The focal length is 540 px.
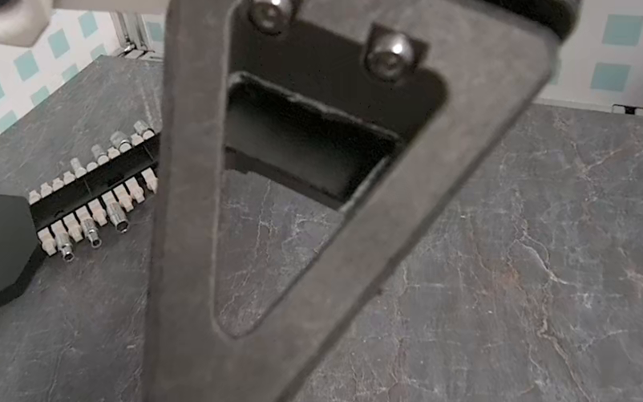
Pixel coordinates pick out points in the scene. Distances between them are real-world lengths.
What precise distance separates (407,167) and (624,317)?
1.142ft

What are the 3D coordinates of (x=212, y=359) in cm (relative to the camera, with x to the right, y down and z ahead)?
(-1.6, 2.1, 7.7)

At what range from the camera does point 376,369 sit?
356mm

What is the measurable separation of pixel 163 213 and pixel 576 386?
329mm

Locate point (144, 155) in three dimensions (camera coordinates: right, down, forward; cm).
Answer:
(-17.0, -4.1, 49.0)

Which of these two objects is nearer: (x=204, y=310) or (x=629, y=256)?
(x=204, y=310)

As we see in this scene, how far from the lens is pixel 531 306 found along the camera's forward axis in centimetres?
38.8

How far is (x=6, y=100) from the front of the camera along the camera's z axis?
0.632 m

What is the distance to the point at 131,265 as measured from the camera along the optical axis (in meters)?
0.433

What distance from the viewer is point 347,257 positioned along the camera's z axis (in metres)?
0.081

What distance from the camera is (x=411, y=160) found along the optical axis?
0.283 feet

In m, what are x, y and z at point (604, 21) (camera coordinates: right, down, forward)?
(0.269, -0.166, 0.571)

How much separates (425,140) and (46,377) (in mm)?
366

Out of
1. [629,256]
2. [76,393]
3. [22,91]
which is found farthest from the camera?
[22,91]

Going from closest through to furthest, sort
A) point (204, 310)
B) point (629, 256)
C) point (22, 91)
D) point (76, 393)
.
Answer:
1. point (204, 310)
2. point (76, 393)
3. point (629, 256)
4. point (22, 91)

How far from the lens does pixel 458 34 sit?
0.091m

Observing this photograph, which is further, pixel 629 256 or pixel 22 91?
pixel 22 91

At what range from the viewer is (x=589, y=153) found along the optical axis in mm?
499

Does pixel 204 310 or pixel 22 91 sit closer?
pixel 204 310

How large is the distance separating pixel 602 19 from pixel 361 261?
0.584 meters

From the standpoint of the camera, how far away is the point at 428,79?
0.091m

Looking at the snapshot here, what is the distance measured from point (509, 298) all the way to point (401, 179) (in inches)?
13.12
